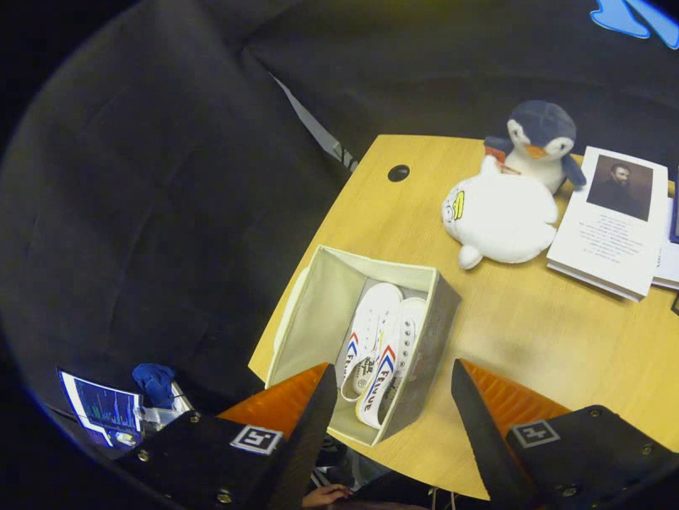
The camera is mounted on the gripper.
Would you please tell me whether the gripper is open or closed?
The gripper is open, with a clear gap between its two fingers.

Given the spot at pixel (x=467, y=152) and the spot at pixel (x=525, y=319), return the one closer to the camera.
The spot at pixel (x=525, y=319).

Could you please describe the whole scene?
A light wooden table holds an open fabric box with a pair of white shoes in it, two plush toys and some books. Two dark gripper fingers with orange parts reach in from the bottom of the view. Dark cloth hangs behind the table, and a lit screen is visible at the lower left.

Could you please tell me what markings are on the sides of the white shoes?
They have red and blue stripes along with dark lettering.

